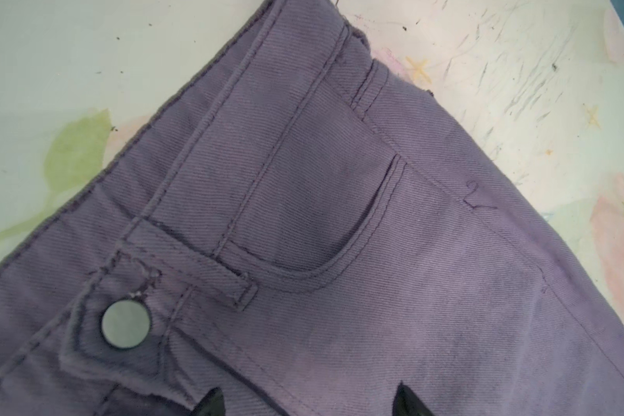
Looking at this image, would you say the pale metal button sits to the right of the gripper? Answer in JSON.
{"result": false}
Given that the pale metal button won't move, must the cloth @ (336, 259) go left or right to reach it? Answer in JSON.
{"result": "left"}
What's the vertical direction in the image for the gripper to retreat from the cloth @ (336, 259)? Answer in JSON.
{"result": "down"}
